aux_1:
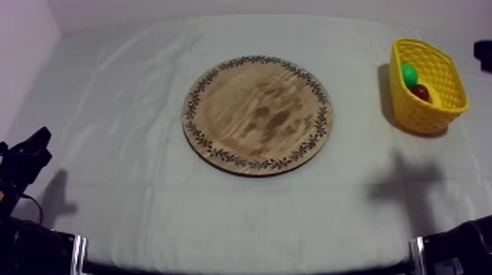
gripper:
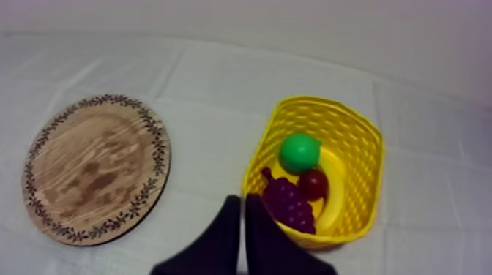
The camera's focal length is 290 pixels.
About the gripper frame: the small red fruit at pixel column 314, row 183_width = 4.3 cm
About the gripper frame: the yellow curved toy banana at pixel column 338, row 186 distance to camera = 45.0 cm
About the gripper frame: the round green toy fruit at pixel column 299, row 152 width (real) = 6.2 cm
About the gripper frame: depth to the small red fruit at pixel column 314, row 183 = 41.7 cm
